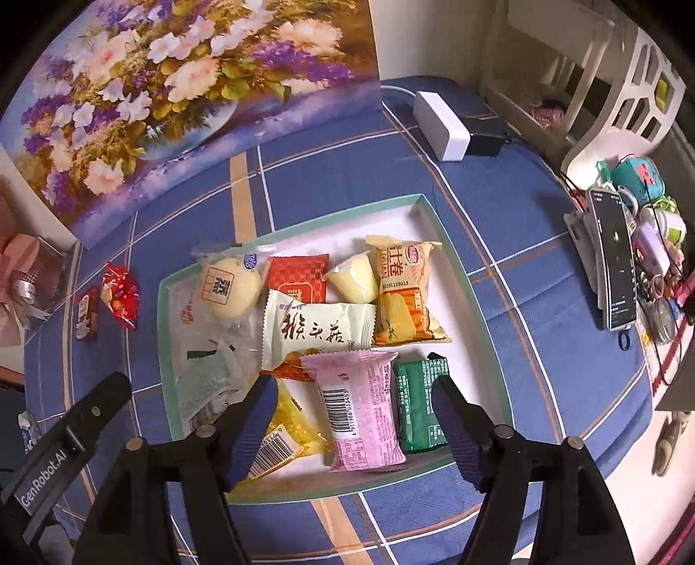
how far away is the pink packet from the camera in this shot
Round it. roughly 0.17 meters
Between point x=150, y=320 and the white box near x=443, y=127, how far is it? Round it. roughly 0.41 meters
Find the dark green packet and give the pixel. x=418, y=400
